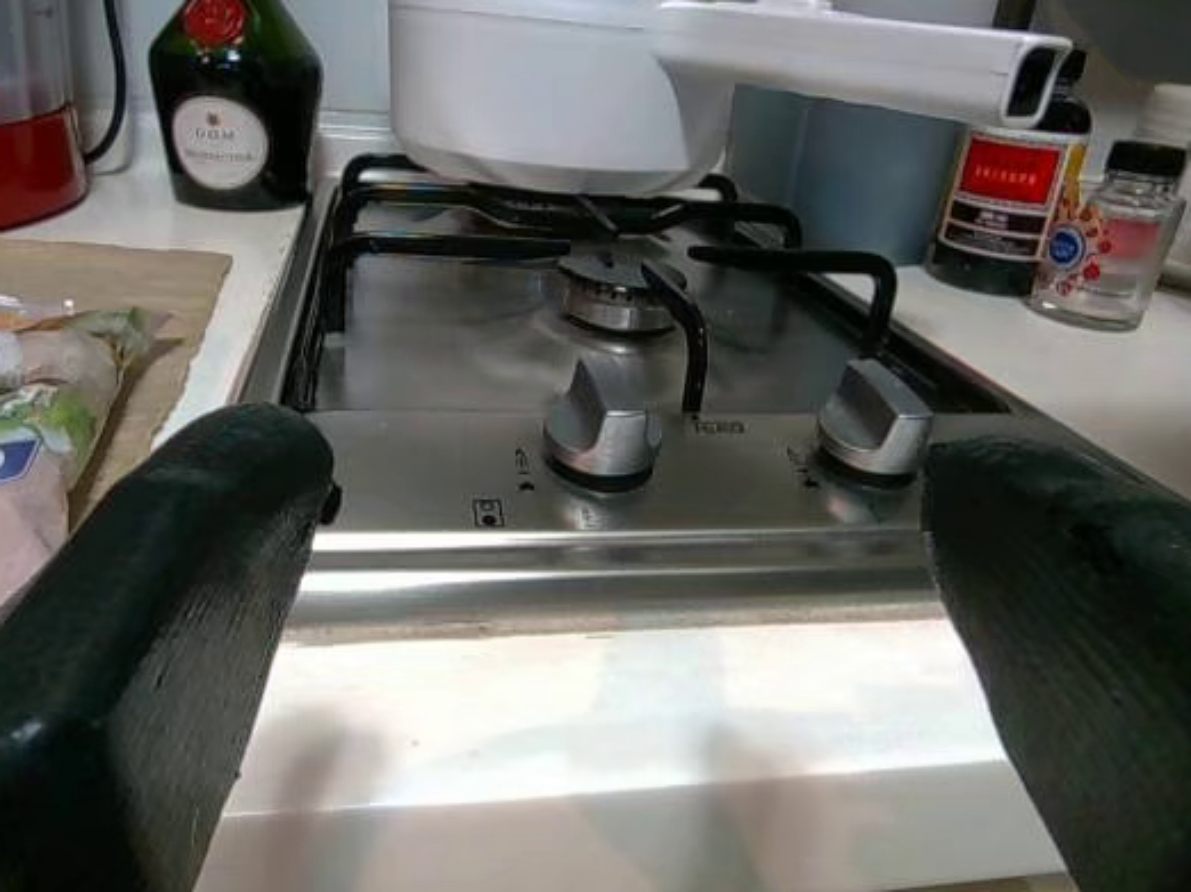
- Wider than 0.014 meters? I mean the hob knobs.
- yes
